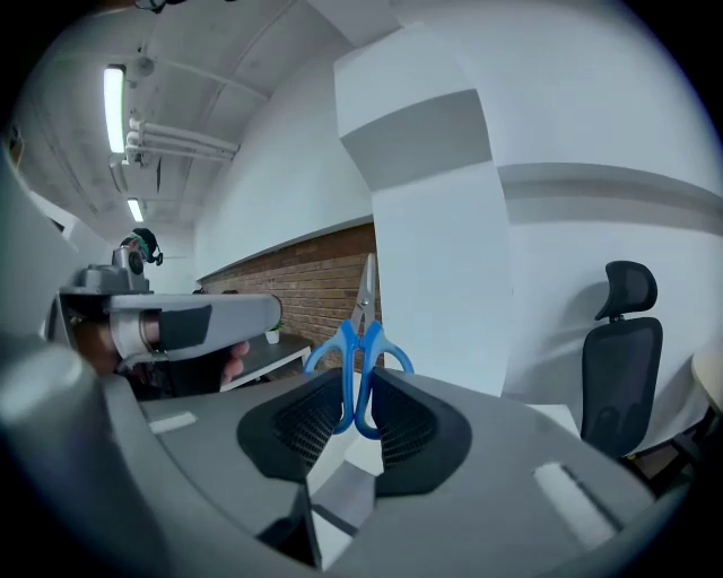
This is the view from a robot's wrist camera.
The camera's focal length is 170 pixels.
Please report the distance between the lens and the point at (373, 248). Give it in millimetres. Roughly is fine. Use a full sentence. The distance from the camera to the point at (373, 248) is 821 mm.
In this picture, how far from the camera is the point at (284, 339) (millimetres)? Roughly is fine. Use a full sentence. By my estimate, the point at (284, 339) is 1211 mm from the camera.
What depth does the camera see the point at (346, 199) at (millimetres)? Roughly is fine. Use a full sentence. Seen from the camera, the point at (346, 199) lies at a depth of 707 mm.
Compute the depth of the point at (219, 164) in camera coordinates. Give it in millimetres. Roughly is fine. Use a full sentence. By my estimate, the point at (219, 164) is 1879 mm from the camera.
